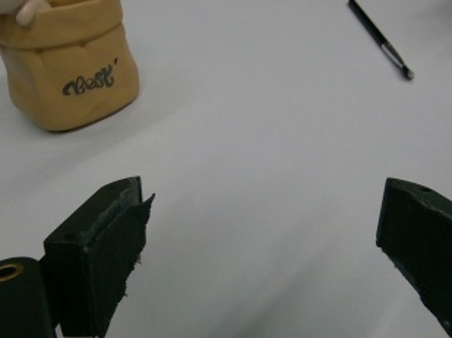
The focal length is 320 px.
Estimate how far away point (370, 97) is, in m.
0.256
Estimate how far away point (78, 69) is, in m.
0.191
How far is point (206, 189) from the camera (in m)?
0.193
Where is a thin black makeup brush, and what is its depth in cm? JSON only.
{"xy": [381, 38], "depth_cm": 30.9}
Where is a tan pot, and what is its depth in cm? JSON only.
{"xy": [70, 69], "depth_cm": 18.8}
